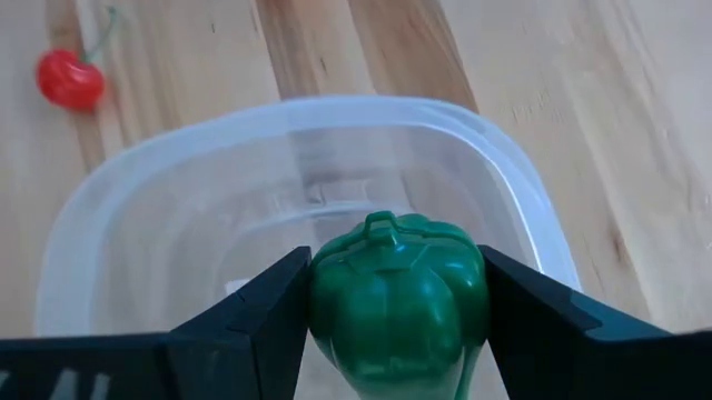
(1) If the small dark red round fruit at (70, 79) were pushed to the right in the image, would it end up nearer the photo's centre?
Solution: yes
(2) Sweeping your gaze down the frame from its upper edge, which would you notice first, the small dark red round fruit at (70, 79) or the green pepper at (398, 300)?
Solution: the small dark red round fruit
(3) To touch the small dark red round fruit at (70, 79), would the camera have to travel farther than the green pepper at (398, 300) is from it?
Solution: yes
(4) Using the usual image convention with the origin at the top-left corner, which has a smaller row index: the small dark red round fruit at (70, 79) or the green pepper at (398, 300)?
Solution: the small dark red round fruit
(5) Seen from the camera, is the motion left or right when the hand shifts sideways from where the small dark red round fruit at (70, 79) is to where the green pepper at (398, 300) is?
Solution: right
